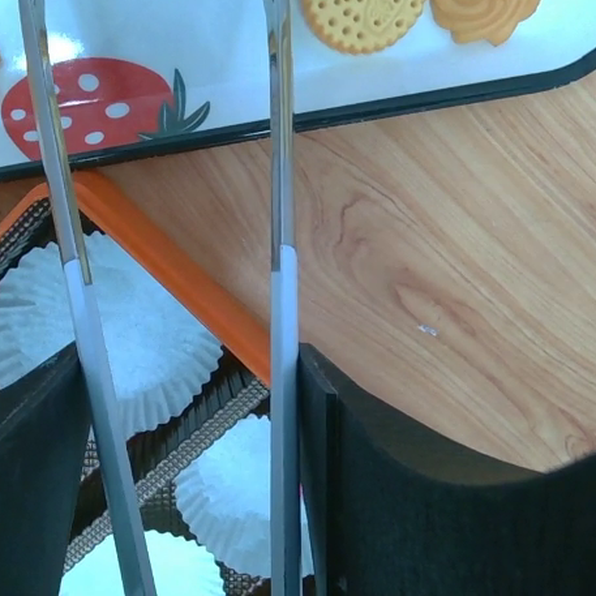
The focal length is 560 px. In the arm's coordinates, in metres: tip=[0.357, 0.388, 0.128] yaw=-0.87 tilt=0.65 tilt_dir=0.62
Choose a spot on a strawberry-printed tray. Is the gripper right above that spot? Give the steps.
Strawberry-printed tray: at (157, 31)
Where the gripper would land: (190, 310)
Gap right in the picture ≈ -0.012 m
Gap up in the picture ≈ 0.098 m
Picture right, in the arm's axes = (cos(yaw), sin(yaw)) = (cos(-0.87), sin(-0.87)) = (0.645, -0.764)
Picture up, in the arm's axes = (-sin(yaw), cos(yaw)) = (0.764, 0.645)
Move = gap right × picture right + gap up × picture up = -0.012 × (0.645, -0.764) + 0.098 × (0.764, 0.645) = (0.067, 0.072) m
Goal = tip + move = (0.357, 0.388) + (0.067, 0.072) = (0.424, 0.460) m
Length of the move = √(0.067² + 0.072²) = 0.098 m
Lined up (within 0.02 m)? 0.098 ≥ 0.02, so no
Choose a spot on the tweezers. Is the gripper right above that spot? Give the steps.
Tweezers: at (121, 498)
Where the gripper would land: (190, 310)
Gap right in the picture ≈ -0.016 m
Gap up in the picture ≈ -0.026 m
Picture right, in the arm's axes = (cos(yaw), sin(yaw)) = (cos(-0.87), sin(-0.87)) = (0.645, -0.764)
Picture up, in the arm's axes = (-sin(yaw), cos(yaw)) = (0.764, 0.645)
Move = gap right × picture right + gap up × picture up = -0.016 × (0.645, -0.764) + (-0.026) × (0.764, 0.645) = (-0.030, -0.005) m
Goal = tip + move = (0.357, 0.388) + (-0.030, -0.005) = (0.327, 0.383) m
Length of the move = √((-0.030)² + (-0.005)²) = 0.030 m
Lined up (within 0.02 m)? 0.030 ≥ 0.02, so no
